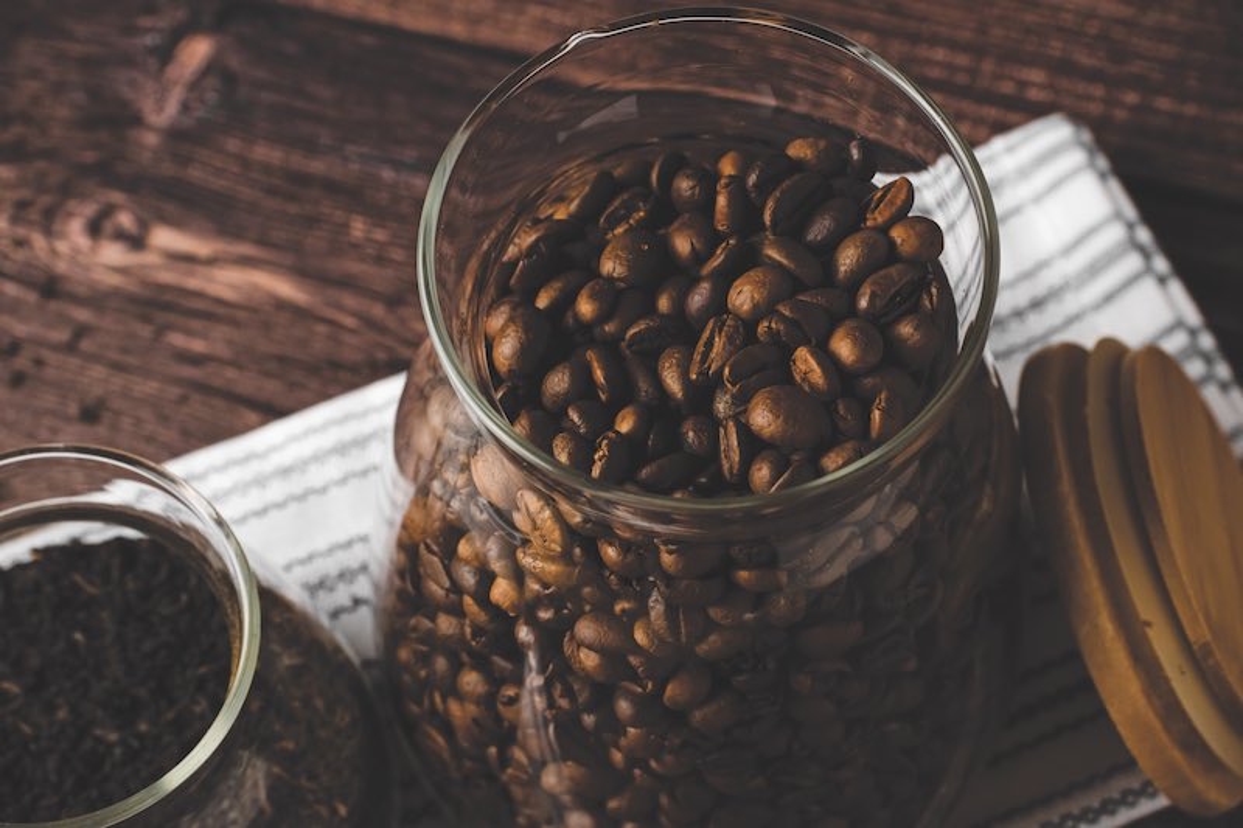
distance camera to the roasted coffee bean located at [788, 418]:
32.9 cm
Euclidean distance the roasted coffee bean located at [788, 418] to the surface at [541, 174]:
7.4 cm
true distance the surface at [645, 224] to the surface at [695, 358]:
2.9 cm
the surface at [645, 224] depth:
36.0 cm
